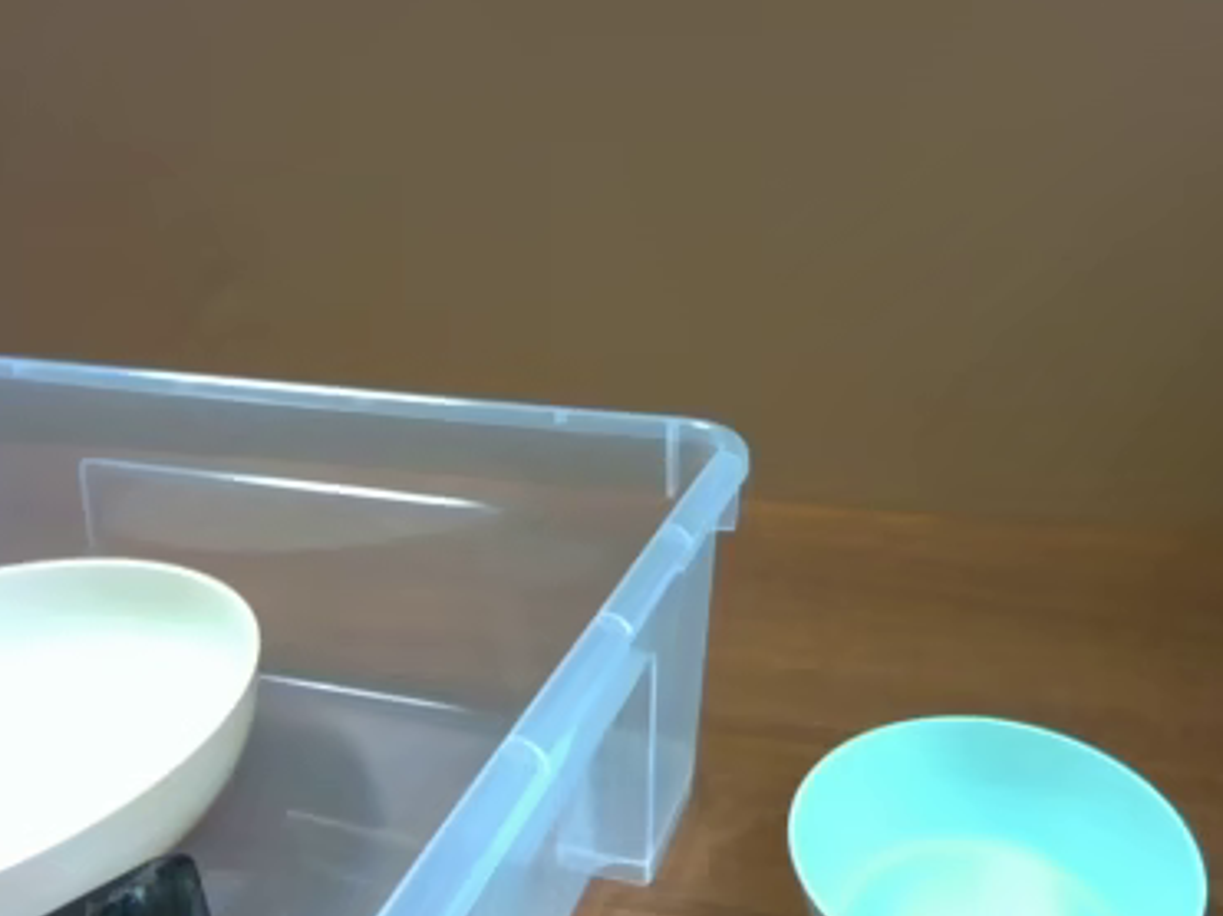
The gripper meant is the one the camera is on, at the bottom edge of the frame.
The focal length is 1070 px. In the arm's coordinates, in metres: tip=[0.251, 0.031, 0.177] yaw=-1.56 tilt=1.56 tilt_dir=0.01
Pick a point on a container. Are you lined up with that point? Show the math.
Container: pixel (601, 637)
Spot straight below the gripper: below the image
Offset right in the image ≈ -0.034 m
Offset up in the image ≈ 0.142 m
Image right, in the arm's axes = (cos(yaw), sin(yaw)) = (cos(-1.56), sin(-1.56)) = (0.011, -1.000)
Image up, in the arm's axes = (-sin(yaw), cos(yaw)) = (1.000, 0.011)
Move = offset right × image right + offset up × image up = -0.034 × (0.011, -1.000) + 0.142 × (1.000, 0.011) = (0.142, 0.036) m
Goal = tip + move = (0.251, 0.031) + (0.142, 0.036) = (0.393, 0.067) m
Distance to move = √(0.142² + 0.036²) = 0.146 m
Lined up (within 0.02 m)? 0.146 ≥ 0.02, so no
